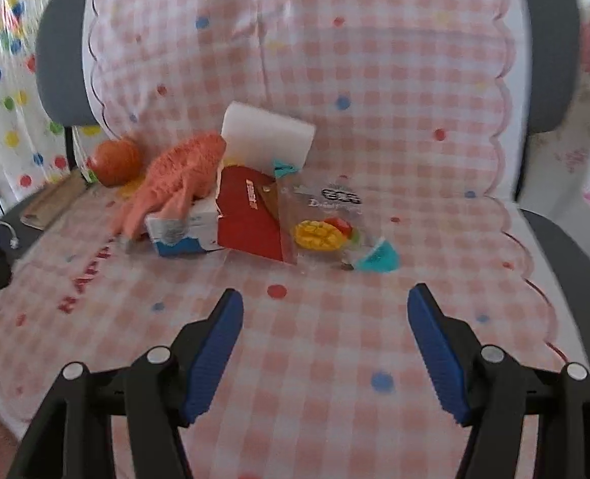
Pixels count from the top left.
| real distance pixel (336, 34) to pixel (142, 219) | 26.1 cm |
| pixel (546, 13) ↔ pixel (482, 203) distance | 25.5 cm |
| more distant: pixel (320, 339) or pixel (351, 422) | pixel (320, 339) |
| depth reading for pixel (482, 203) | 32.1 cm |
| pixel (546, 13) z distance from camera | 19.5 cm |
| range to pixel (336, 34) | 27.4 cm |
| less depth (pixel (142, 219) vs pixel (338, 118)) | pixel (142, 219) |
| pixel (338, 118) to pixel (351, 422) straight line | 30.0 cm |
